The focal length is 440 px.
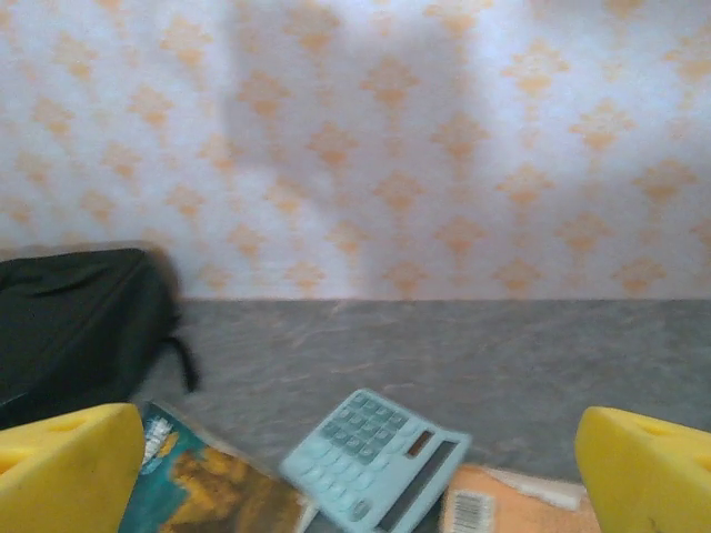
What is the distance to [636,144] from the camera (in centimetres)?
44.4

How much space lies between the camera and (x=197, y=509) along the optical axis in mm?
378

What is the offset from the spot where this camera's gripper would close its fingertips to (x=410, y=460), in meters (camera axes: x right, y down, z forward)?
(0.044, 0.137, 0.283)

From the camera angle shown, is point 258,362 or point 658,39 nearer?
point 658,39

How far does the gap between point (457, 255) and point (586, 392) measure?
8.30 inches

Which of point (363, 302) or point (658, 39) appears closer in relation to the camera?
point (658, 39)

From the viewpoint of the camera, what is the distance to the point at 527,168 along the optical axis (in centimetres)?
47.7

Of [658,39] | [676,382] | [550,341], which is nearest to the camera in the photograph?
[658,39]

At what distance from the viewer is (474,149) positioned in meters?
0.476

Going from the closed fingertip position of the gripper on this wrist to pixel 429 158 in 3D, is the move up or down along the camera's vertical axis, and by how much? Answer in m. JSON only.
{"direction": "up", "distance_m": 0.153}

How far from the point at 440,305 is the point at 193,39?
16.88 inches

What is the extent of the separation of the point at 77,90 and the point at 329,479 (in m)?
0.523

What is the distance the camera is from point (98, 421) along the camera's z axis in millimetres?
80

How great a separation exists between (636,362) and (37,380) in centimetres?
60.6

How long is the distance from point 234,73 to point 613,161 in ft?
1.375

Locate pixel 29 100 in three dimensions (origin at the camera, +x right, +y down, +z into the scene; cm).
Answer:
(-41.1, -20.2, 53.5)

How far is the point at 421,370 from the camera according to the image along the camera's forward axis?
0.494 metres

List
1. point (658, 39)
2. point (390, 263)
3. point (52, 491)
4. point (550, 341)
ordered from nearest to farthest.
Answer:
point (52, 491)
point (658, 39)
point (550, 341)
point (390, 263)

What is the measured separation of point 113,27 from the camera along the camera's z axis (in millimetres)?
467

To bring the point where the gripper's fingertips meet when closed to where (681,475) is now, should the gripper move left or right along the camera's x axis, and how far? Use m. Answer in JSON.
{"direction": "right", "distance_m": 0.048}

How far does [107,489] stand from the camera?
8.1 centimetres

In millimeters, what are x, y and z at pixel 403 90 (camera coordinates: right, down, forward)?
(46, -181, 454)

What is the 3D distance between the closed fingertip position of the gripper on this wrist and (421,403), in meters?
0.386

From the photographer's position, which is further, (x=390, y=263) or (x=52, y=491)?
(x=390, y=263)

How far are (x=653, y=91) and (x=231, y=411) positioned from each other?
54.2 centimetres

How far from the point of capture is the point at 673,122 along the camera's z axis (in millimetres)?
426

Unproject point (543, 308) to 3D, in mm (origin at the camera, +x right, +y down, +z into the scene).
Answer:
(234, 58, 551)
